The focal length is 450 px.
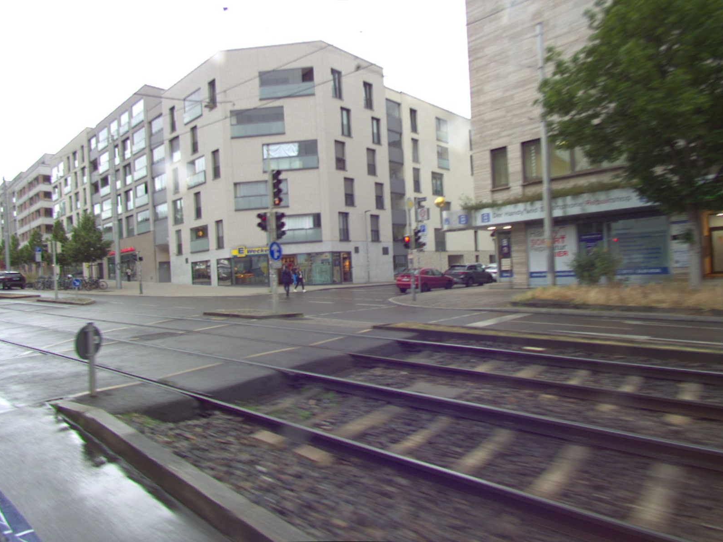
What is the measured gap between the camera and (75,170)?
6375 cm

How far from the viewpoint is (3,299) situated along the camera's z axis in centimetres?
2230

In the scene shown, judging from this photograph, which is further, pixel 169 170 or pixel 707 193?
pixel 169 170

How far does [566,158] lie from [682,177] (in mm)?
7690

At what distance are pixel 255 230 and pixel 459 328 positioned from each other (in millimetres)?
29260

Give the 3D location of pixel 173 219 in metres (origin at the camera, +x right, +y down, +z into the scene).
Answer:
(-18.22, -4.85, 43.00)

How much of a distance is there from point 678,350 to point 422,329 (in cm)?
401

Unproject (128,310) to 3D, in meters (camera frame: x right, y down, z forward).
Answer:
(-7.72, 1.27, 14.64)

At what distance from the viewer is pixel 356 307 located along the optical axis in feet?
46.9

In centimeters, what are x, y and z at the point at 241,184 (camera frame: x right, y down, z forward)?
(-977, -678, 3624)

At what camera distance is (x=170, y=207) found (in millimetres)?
42997

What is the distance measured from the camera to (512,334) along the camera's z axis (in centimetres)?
829

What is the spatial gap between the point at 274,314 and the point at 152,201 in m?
40.1

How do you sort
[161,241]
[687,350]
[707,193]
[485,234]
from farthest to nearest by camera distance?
[485,234] > [161,241] > [707,193] > [687,350]

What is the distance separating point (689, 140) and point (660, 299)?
181 inches

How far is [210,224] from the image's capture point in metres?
38.0

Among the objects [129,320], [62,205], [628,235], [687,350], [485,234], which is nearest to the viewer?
[687,350]

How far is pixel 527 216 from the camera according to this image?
20.7 meters

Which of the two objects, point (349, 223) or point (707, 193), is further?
point (349, 223)

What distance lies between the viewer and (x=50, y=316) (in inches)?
544

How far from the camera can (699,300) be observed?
1212 cm

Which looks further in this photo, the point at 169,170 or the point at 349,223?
the point at 169,170

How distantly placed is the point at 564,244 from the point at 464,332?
510 inches
